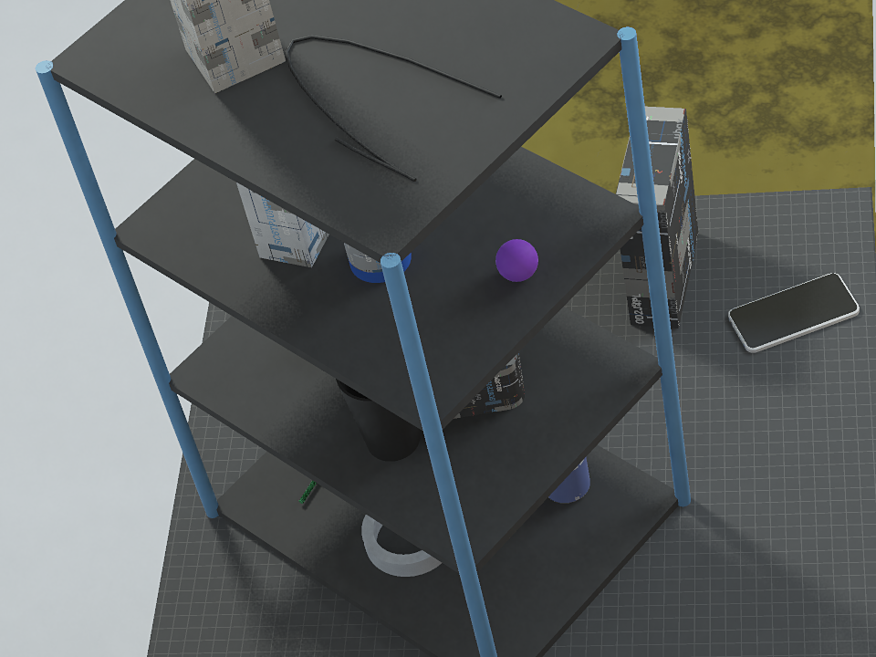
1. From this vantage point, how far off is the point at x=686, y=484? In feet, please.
8.5 ft.
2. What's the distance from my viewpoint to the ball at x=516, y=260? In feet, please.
7.2 ft.
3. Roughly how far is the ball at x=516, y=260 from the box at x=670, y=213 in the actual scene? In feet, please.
1.6 ft.
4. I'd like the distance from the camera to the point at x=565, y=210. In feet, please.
7.5 ft.
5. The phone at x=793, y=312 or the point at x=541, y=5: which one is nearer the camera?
The point at x=541, y=5.
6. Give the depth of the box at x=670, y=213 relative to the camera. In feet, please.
8.7 ft.
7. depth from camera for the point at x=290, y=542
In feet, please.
8.7 ft.
